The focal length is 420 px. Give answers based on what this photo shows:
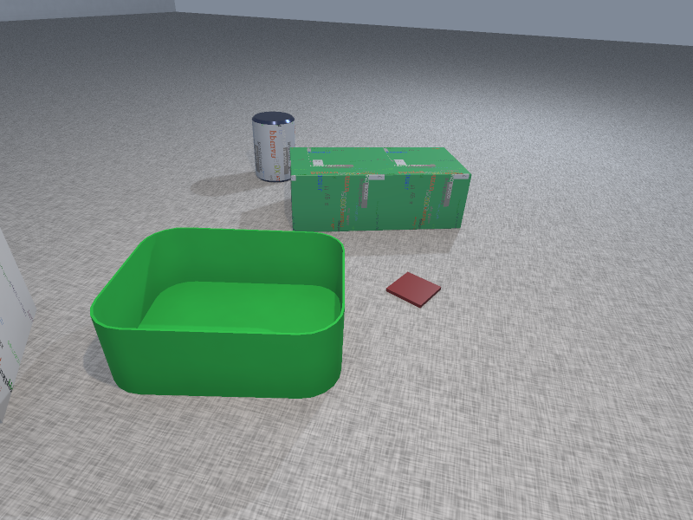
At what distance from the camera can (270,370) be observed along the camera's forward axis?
1.154 feet

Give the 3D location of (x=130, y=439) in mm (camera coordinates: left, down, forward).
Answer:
(168, 140, 331)

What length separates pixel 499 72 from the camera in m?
2.01

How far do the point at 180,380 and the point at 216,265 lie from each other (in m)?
0.17

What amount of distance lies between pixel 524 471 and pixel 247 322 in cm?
28.6

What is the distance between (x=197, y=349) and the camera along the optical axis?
0.34 meters

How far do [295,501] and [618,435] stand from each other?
269 mm

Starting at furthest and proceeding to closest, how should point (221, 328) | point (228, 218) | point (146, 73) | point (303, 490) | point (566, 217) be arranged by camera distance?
point (146, 73)
point (566, 217)
point (228, 218)
point (221, 328)
point (303, 490)

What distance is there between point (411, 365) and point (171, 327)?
246 mm

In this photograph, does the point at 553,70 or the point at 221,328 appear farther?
the point at 553,70

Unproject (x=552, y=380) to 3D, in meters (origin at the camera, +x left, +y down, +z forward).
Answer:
(-0.194, 0.114, 0.400)

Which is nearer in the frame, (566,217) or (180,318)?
(180,318)

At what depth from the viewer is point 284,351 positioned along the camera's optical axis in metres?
0.34

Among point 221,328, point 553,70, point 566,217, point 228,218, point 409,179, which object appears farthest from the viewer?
point 553,70

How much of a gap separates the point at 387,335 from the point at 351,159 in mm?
304

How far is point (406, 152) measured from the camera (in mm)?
676

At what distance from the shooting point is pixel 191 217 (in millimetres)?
645

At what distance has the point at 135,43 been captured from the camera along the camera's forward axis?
2.33m

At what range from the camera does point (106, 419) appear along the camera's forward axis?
345 millimetres

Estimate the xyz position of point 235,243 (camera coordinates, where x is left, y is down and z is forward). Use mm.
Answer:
(125, -19, 476)

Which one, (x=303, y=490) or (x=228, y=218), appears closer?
(x=303, y=490)

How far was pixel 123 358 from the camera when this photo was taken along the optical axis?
1.131ft

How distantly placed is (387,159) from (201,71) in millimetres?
1373
